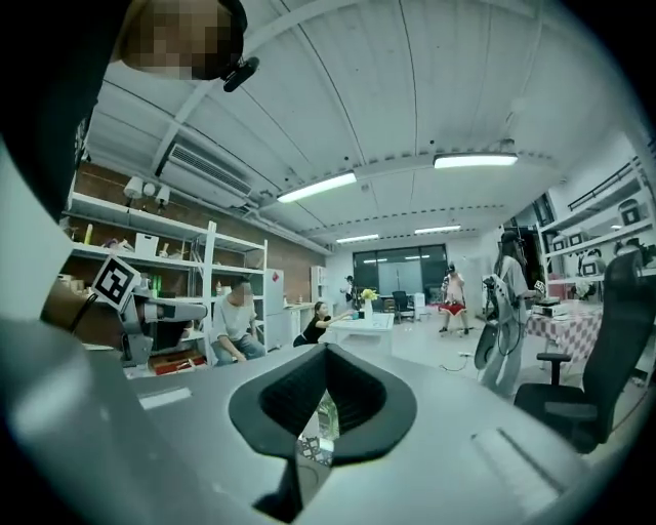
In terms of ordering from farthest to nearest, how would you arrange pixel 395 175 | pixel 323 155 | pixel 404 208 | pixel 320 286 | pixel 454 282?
pixel 320 286 > pixel 404 208 > pixel 454 282 > pixel 395 175 > pixel 323 155

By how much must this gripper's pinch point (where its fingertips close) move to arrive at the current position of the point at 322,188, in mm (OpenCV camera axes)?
(-63, -1126, 1884)

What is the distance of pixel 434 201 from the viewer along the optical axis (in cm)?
281.9

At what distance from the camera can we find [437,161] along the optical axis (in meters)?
1.351

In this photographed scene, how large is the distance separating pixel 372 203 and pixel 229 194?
2.699m

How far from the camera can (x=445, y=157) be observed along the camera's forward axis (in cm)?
126.9

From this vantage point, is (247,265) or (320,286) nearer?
(247,265)

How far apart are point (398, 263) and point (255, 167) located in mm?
4517

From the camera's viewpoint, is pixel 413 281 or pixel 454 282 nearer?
pixel 454 282

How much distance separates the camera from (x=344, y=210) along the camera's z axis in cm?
342.9

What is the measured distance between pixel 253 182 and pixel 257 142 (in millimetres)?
832

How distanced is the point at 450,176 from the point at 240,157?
327.5cm

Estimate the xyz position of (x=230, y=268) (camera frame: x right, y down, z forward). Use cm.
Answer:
(-135.3, 2.4, 195.5)

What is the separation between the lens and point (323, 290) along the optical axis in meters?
5.429

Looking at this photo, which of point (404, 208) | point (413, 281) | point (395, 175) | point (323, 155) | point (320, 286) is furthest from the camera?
point (320, 286)

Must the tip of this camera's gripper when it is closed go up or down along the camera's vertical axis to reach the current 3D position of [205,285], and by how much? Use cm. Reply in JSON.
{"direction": "down", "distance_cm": 17.9}

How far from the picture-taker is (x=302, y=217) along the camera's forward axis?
376.4cm

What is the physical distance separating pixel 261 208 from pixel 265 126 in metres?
1.632

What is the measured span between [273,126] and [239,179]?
36.50 inches

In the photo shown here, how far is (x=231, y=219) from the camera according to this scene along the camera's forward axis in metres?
2.641

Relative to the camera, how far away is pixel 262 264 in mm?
2573

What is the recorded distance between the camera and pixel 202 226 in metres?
2.115

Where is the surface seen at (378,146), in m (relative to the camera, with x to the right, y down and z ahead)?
(0.657, -1.542, 1.643)

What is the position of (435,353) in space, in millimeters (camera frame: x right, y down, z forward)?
(1748, 1411, 2030)

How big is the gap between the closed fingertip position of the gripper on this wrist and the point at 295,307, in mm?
3640

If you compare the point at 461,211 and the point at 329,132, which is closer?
the point at 329,132

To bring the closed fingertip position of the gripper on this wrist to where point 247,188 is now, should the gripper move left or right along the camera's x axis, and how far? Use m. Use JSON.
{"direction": "left", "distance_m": 1.211}
